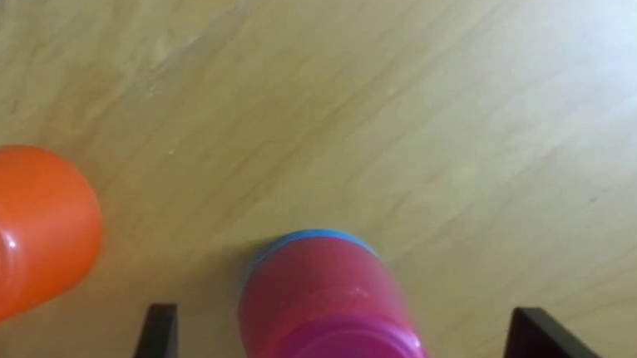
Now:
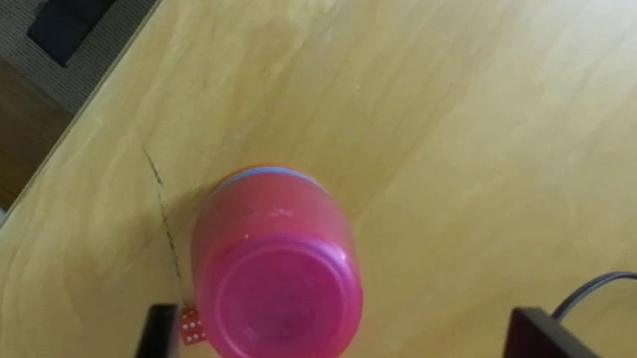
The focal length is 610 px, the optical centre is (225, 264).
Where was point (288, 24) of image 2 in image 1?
[111, 69]
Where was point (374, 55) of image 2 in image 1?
[194, 123]
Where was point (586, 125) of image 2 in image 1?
[392, 247]
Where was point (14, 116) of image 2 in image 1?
out of view
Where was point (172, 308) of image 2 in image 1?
on the gripper
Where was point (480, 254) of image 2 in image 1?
hidden
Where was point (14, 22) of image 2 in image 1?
out of view
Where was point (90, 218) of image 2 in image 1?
out of view
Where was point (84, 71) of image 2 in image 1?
hidden
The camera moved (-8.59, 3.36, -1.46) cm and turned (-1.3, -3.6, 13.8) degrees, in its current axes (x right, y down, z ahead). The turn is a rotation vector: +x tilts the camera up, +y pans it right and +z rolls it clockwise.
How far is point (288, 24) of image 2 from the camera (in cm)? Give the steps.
Match in image 1: (111, 69)
Lens distortion: small
With the camera's turn undone = (111, 69) rotated by (1.3, 3.6, -13.8) degrees = (105, 84)
Shift in x = 105 - 288 = -183 px
Pixels from centre = 105 - 225 = -120 px
Depth = (focal length * move right - pixels from centre * move ahead) / shift = (610 * (-8.59) - (-120) * (-1.46)) / (-183) = (-5239.9 - 175.2) / (-183) = -5415.1 / (-183) = 29.6 cm
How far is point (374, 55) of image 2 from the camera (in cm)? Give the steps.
Match in image 1: (194, 123)
Lens distortion: small
With the camera's turn undone = (194, 123) rotated by (1.3, 3.6, -13.8) degrees = (197, 116)
Shift in x = 197 - 374 = -177 px
Pixels from centre = 197 - 225 = -28 px
Depth = (focal length * move right - pixels from centre * move ahead) / shift = (610 * (-8.59) - (-28) * (-1.46)) / (-177) = (-5239.9 - 40.88) / (-177) = -5280.78 / (-177) = 29.8 cm
